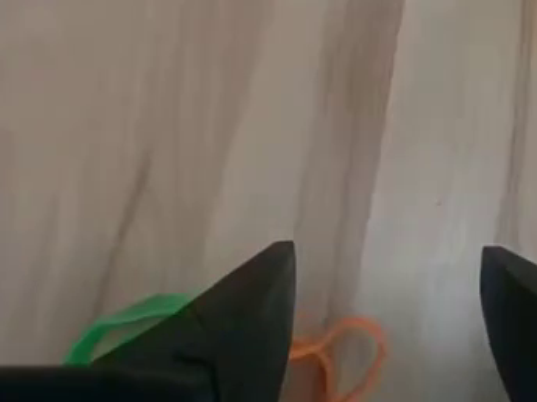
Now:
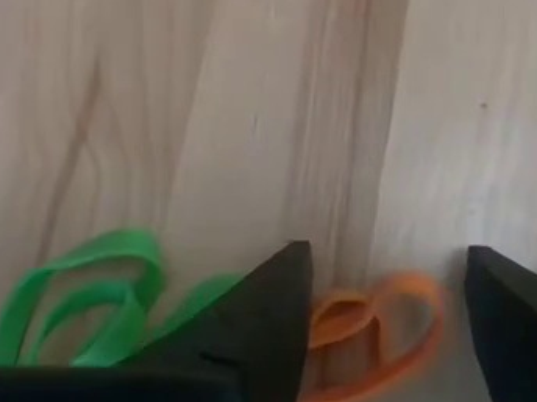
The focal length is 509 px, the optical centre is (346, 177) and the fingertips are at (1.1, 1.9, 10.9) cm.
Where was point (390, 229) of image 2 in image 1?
[368, 292]
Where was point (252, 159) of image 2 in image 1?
[264, 237]
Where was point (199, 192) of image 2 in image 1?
[221, 264]
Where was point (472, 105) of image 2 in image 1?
[430, 202]
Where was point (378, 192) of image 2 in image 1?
[360, 263]
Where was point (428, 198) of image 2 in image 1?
[397, 271]
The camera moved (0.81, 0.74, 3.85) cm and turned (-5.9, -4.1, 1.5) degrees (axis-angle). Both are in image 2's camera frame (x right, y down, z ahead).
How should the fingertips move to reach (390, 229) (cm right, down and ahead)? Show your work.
In image 1: (368, 292)
Lens distortion: small
Without the rotation = (368, 292) rotated by (5.9, 4.1, -1.5) degrees = (406, 237)
Shift in x = 406 - 390 = 16 px
Pixels from centre = 406 - 346 = 60 px
Depth = (focal length * move right - pixels from centre * move ahead) / shift = (509 * 0.81 - 60 * 3.85) / 16 = (412.29 - 231) / 16 = 181.29 / 16 = 11.3 cm
Right of the camera = (x - centre x) * depth / focal length = (390 - 346) * 11.3 / 509 = 1.0 cm
Down from the camera = (y - centre y) * depth / focal length = (229 - 177) * 11.3 / 509 = 1.2 cm
Offset = (right, down, depth) - fingertips = (1.0, 1.2, 11.3) - (1.1, 1.9, 10.9) = (-0.1, -0.7, 0.4) cm
Between the fingers? maybe
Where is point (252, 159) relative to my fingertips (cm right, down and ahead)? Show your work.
In image 1: (264, 237)
Lens distortion: small
Without the rotation = (264, 237) rotated by (5.9, 4.1, -1.5) degrees = (302, 186)
Shift in x = 302 - 252 = 50 px
Pixels from centre = 302 - 346 = -44 px
Depth = (focal length * move right - pixels from centre * move ahead) / shift = (509 * 0.81 - (-44) * 3.85) / 50 = (412.29 - (-169.4)) / 50 = 581.69 / 50 = 11.6 cm
Right of the camera = (x - centre x) * depth / focal length = (252 - 346) * 11.6 / 509 = -2.1 cm
Down from the camera = (y - centre y) * depth / focal length = (159 - 177) * 11.6 / 509 = -0.4 cm
Offset = (right, down, depth) - fingertips = (-2.1, -0.4, 11.6) - (1.1, 1.9, 10.9) = (-3.2, -2.3, 0.7) cm
Between the fingers? no
